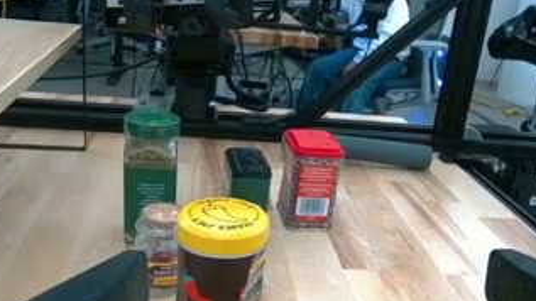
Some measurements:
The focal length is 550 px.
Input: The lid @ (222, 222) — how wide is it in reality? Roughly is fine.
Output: Approx. 5 cm
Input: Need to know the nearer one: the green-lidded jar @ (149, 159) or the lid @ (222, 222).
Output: The lid
